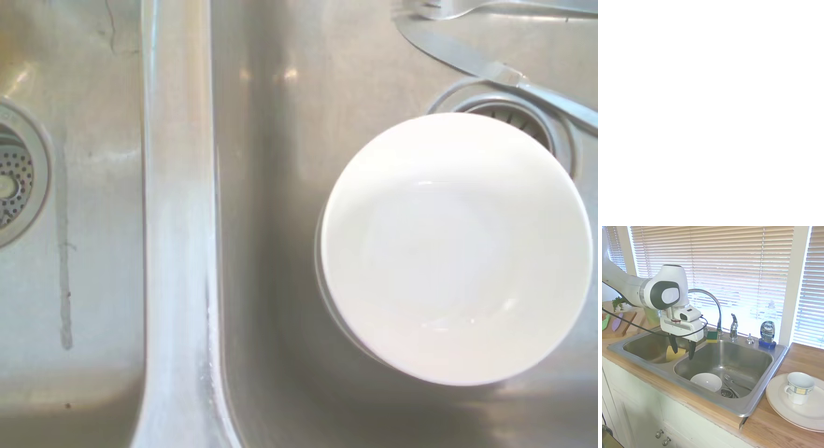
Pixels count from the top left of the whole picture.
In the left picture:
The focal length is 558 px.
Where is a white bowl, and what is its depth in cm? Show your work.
Pixel: (458, 242)
Edge pixels: (456, 113), (456, 384)
Apparent size = 384 - 113 = 271 px
True size ≈ 14.9 cm
Distance from the camera = focal length · true size / apparent size = 558 · 14.9 / 271 = 30.7 cm
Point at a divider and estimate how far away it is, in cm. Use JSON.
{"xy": [178, 233], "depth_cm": 21.9}
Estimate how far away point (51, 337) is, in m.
0.41
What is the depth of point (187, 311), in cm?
21.6
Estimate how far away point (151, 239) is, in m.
0.22
